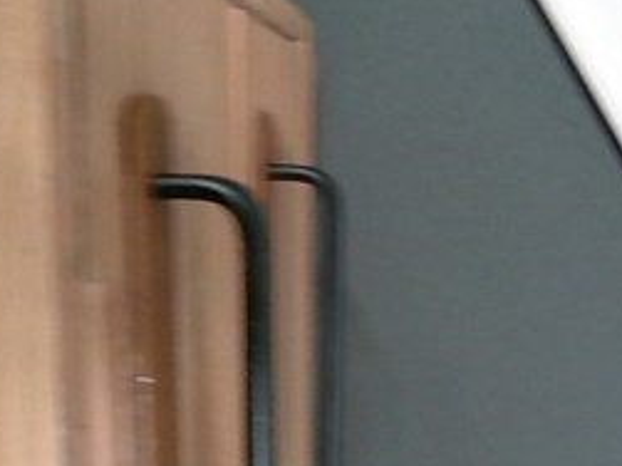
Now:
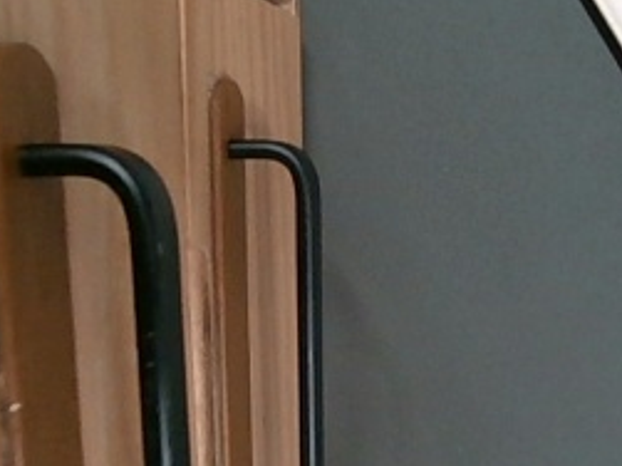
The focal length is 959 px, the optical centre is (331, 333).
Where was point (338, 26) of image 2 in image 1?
[344, 62]
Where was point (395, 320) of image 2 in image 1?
[389, 322]
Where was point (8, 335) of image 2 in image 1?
[142, 323]
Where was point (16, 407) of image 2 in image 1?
[149, 380]
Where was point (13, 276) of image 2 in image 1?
[146, 276]
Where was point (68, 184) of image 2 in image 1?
[176, 205]
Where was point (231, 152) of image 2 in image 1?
[269, 175]
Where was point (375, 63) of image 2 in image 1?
[377, 95]
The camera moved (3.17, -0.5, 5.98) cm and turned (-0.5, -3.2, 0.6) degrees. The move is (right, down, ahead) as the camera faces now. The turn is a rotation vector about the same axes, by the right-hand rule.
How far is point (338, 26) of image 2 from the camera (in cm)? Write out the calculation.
Match in image 1: (344, 62)
Lens distortion: small
Corrected for the turn = (344, 62) rotated by (0.5, 3.2, -0.6) degrees = (395, 52)
Parallax in x = 395 - 338 = 57 px
Pixels from centre = 395 - 331 = 64 px
Depth = (focal length · move right - pixels from centre · move ahead) / parallax = (959 · 3.17 - 64 · 5.98) / 57 = (3040.03 - 382.72) / 57 = 2657.31 / 57 = 46.6 cm
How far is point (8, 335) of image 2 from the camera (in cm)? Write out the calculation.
Match in image 1: (142, 323)
Lens distortion: small
Corrected for the turn = (142, 323) rotated by (0.5, 3.2, -0.6) degrees = (197, 316)
Parallax in x = 197 - 8 = 189 px
Pixels from centre = 197 - 331 = -134 px
Depth = (focal length · move right - pixels from centre · move ahead) / parallax = (959 · 3.17 - (-134) · 5.98) / 189 = (3040.03 - (-801.32)) / 189 = 3841.35 / 189 = 20.3 cm
